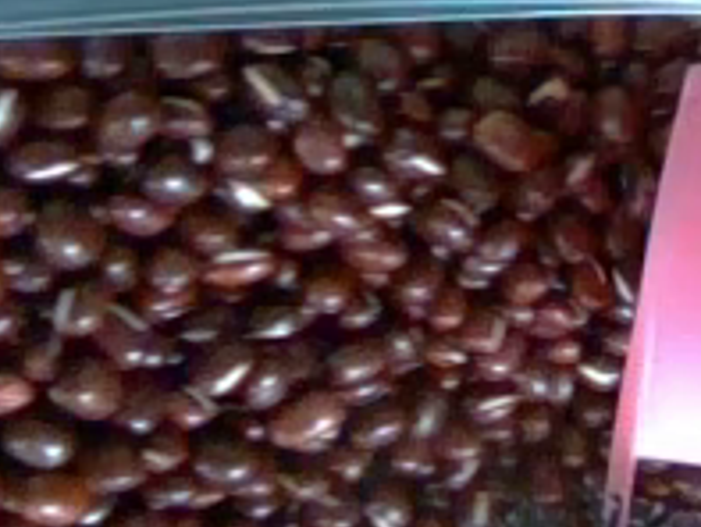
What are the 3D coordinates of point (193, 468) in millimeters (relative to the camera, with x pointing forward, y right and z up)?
(150, -17, -24)

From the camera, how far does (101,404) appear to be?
14.3cm

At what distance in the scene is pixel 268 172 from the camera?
0.451 feet

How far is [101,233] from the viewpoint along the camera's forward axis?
13.8 centimetres

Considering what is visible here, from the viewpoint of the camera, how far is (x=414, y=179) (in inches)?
5.59

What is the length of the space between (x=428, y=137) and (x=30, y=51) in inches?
1.73

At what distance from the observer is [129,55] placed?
0.13m

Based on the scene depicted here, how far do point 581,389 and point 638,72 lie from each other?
4.3 centimetres

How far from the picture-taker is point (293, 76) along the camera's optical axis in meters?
0.14

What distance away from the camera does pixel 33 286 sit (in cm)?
13.8

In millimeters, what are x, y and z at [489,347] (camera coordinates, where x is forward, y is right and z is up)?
(151, 18, -11)

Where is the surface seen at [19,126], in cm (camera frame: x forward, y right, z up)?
(13.1, -3.3, 1.5)

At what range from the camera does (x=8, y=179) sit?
0.441ft

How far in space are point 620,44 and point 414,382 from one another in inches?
2.01

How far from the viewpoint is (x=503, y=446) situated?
0.16 metres
